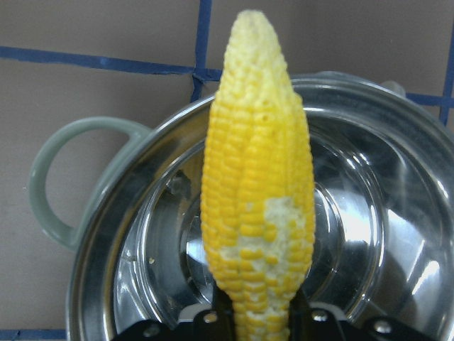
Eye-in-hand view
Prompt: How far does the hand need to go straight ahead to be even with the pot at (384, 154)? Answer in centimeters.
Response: about 4.2 centimeters

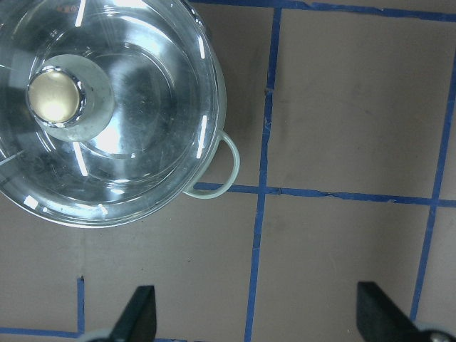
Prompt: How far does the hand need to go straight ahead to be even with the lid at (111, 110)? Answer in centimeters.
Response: about 12.0 centimeters

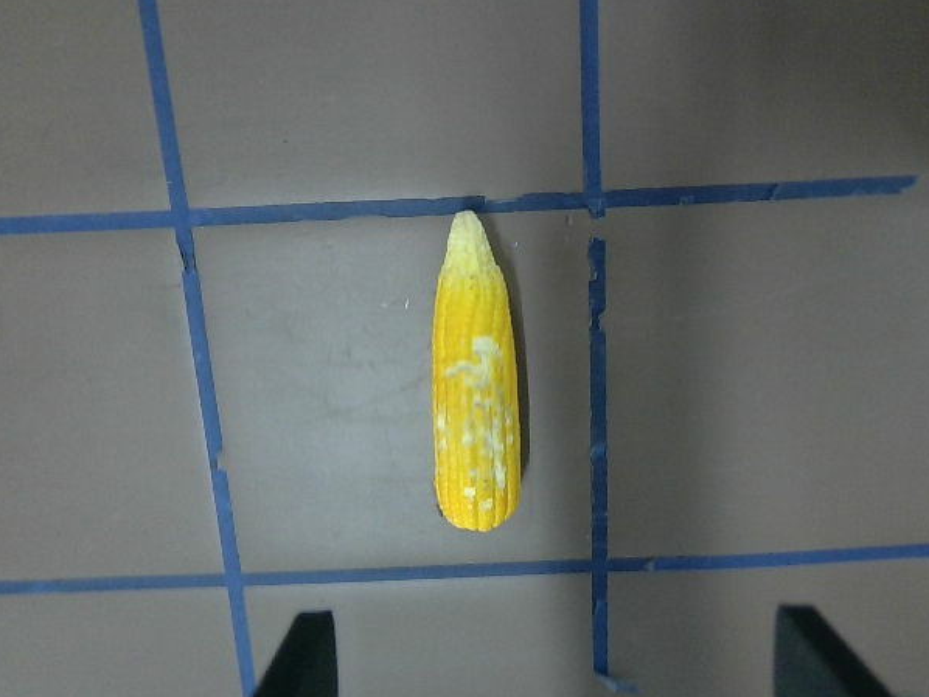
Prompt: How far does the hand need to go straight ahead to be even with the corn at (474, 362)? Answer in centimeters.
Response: about 23.9 centimeters

